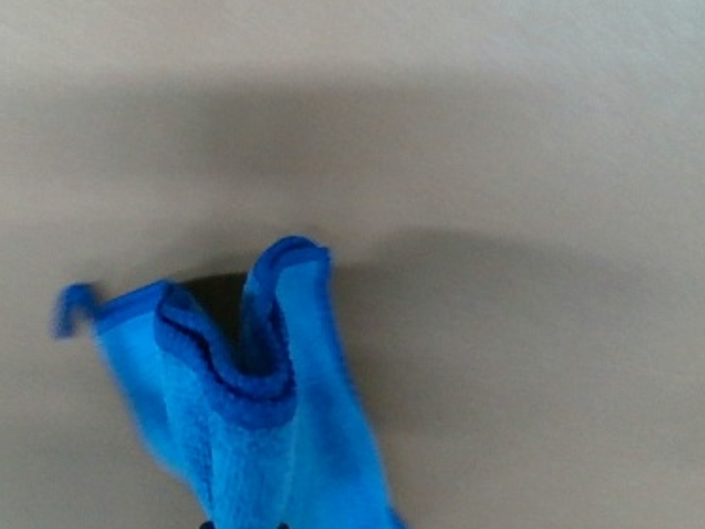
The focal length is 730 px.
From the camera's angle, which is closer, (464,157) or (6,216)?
(464,157)

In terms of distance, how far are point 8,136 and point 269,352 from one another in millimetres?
154

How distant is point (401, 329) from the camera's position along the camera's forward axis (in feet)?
0.809

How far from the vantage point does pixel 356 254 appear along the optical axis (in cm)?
24.1

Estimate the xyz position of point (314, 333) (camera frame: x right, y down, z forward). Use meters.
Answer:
(-0.012, 0.022, 0.228)

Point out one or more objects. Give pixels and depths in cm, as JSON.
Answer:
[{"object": "towel", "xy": [250, 407], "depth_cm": 13.2}]

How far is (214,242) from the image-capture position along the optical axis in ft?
0.809

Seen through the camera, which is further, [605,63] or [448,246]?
[448,246]

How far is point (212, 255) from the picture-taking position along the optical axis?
0.813ft

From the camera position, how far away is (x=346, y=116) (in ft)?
0.751

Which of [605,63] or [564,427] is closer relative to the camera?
[605,63]

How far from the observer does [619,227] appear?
22.8cm

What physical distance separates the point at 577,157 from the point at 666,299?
5.2cm

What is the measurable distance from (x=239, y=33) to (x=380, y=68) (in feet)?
0.148

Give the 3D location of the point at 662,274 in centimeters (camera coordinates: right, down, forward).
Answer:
(9.4, 0.3, 23.0)

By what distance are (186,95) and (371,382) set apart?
11.4 cm

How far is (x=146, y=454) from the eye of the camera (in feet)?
0.903

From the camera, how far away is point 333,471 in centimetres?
23.0
